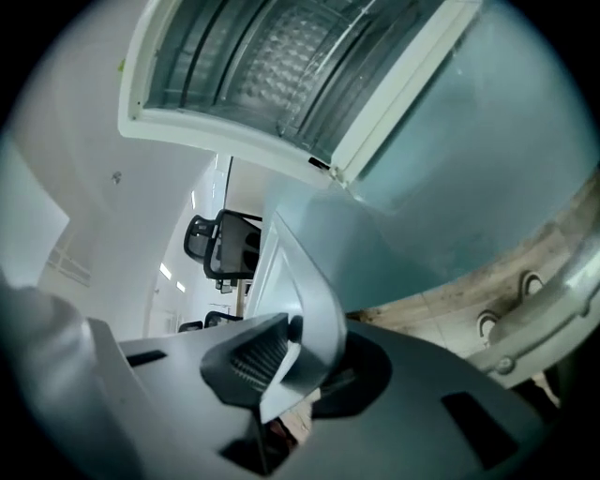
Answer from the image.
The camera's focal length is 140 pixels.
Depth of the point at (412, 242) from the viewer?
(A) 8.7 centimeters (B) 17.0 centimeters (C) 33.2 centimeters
A
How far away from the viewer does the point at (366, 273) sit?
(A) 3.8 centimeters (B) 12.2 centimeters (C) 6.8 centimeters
B
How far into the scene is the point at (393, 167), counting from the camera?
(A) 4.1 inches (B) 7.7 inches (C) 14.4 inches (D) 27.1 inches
A
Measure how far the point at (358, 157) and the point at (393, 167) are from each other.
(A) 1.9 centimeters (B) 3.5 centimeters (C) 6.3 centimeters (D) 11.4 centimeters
B
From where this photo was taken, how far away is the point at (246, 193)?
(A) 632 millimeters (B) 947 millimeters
B
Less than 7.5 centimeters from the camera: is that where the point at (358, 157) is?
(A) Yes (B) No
B
